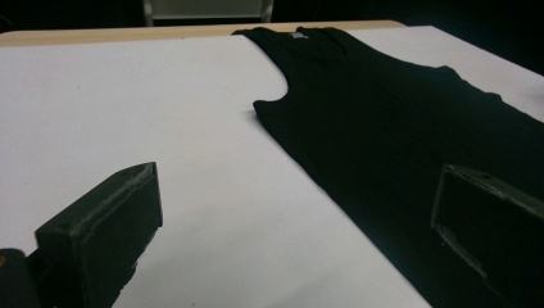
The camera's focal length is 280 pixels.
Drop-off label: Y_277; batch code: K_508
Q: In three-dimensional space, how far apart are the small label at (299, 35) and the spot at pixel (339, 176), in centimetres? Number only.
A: 30.8
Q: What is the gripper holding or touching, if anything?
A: Nothing, as far as can be seen.
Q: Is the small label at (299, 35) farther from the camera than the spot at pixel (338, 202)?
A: Yep
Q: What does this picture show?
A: A black sleeveless top lies flat on a white-covered table, with two dark gripper fingers in the foreground.
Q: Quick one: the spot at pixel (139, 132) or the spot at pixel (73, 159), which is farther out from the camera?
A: spot at pixel (139, 132)
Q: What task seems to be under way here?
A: Probably handling or folding a garment.
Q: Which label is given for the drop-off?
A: The drop-off label is Y_277.
